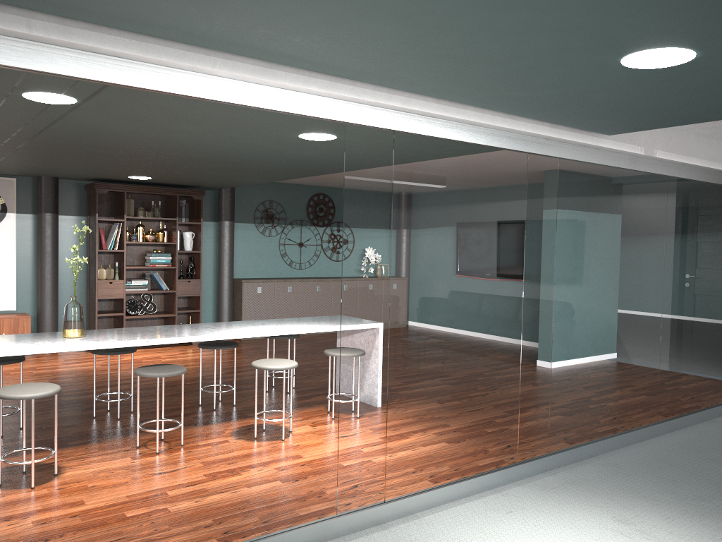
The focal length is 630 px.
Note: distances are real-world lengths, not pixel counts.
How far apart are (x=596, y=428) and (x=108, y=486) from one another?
9.81ft

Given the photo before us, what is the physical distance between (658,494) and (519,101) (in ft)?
7.46

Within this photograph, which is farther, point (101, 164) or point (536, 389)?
point (101, 164)

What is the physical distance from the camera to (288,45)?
2208 millimetres

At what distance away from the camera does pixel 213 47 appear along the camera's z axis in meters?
2.25

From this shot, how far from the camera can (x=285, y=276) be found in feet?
30.6

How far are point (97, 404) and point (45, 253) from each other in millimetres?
2906

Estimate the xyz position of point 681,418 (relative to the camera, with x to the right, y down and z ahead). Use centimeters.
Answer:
(242, 112, 472)

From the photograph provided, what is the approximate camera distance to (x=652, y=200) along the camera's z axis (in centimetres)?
436

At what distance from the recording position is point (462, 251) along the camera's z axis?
10.7ft

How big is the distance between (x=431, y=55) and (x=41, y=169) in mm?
5494

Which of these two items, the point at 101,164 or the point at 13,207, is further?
the point at 13,207

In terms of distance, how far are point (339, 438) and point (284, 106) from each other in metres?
1.49

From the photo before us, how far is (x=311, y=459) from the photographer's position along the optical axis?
388cm

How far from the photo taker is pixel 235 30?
2.07 meters

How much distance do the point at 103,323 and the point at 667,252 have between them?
6.35m

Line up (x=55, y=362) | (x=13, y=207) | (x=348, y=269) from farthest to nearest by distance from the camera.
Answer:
(x=13, y=207), (x=55, y=362), (x=348, y=269)

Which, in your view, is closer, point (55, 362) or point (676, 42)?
point (676, 42)

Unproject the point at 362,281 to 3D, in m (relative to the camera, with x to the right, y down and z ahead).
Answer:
(0.01, 0.05, 2.90)

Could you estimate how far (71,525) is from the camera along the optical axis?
115 inches

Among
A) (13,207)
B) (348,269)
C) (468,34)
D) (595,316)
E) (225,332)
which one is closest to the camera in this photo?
(468,34)

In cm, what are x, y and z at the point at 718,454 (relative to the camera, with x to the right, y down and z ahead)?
(238, 122, 416)

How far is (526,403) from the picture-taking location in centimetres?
364
